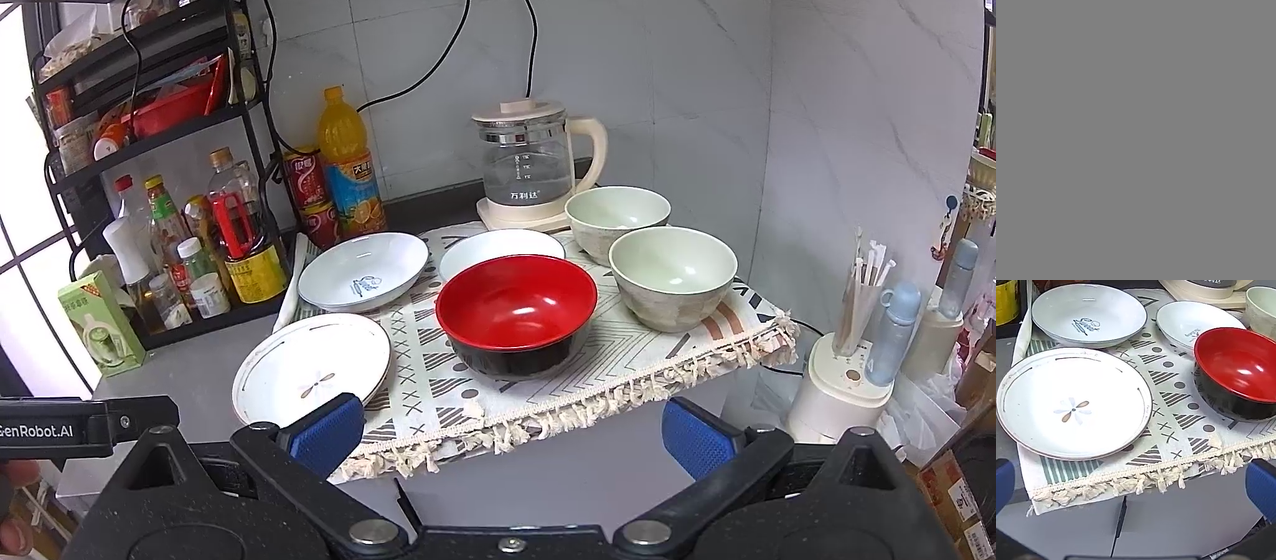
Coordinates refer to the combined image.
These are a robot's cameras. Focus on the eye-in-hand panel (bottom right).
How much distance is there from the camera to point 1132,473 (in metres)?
0.42

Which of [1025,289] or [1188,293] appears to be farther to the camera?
[1188,293]

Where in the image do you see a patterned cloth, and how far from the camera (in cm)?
[1183, 436], 46.5 cm

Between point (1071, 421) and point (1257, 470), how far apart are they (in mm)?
348

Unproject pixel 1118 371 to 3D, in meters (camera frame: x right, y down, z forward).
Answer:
(-0.026, -0.071, 0.506)

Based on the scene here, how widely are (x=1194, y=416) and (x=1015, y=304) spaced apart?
348 mm

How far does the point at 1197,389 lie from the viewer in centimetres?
49.3

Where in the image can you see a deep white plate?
(1089, 315)

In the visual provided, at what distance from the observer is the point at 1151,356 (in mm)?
576

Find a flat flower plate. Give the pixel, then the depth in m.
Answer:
[1074,404], 0.473 m

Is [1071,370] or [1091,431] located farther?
[1071,370]

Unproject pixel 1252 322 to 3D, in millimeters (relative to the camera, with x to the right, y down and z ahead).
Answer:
(231, -188, 649)

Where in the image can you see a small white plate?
(1194, 327)

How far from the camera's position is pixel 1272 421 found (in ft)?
1.69

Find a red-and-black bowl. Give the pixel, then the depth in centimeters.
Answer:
[1246,377], 53.9 centimeters

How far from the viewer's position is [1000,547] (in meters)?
0.07

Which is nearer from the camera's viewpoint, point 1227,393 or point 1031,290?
point 1227,393

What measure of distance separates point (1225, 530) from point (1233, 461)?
0.45 metres

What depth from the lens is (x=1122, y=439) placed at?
433 mm

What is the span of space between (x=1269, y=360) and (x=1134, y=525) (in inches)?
14.22

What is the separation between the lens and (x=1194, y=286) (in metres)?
0.69

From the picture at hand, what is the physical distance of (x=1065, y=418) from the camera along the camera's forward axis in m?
0.45
